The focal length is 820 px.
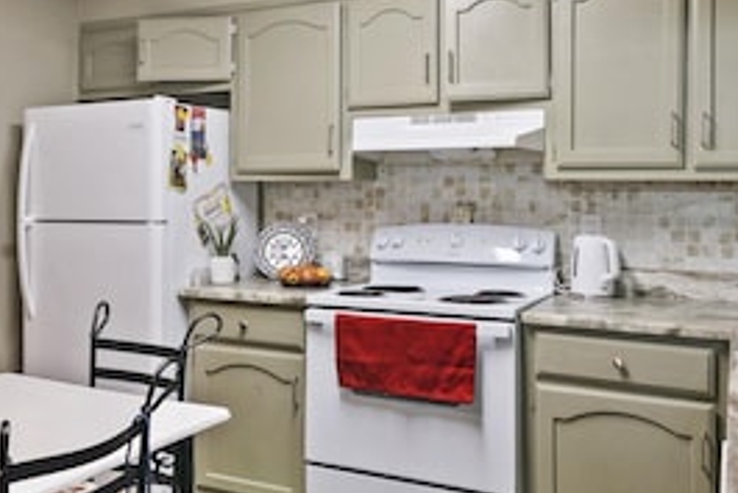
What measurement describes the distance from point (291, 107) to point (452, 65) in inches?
28.2

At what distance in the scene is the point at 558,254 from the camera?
3.28 meters

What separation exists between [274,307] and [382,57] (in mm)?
1071

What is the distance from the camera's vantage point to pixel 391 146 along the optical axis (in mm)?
3108

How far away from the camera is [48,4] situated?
363 centimetres

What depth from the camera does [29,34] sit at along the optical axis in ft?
11.6

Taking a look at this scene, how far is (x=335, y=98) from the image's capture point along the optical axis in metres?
3.29

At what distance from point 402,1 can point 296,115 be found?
64 cm

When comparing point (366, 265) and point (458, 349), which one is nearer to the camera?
point (458, 349)

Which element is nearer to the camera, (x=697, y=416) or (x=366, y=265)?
(x=697, y=416)

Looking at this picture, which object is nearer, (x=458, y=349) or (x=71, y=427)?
(x=71, y=427)

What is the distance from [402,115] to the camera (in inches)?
126

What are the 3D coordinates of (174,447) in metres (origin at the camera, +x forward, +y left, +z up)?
(2.02, 0.48, -0.48)

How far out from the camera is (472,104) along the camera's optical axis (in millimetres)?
3092

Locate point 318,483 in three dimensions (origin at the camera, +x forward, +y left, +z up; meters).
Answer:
(3.02, 0.19, -0.83)

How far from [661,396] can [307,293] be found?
1263mm

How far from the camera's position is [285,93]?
3.38 metres

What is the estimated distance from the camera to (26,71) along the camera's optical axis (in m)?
3.53

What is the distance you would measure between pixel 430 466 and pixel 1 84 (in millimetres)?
2370

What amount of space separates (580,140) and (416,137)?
22.9 inches

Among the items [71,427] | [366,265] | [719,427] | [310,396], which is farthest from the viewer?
[366,265]

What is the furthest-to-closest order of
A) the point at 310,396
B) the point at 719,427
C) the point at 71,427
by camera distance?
the point at 310,396, the point at 719,427, the point at 71,427

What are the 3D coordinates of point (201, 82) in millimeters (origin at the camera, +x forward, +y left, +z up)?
(3534, 751, 736)
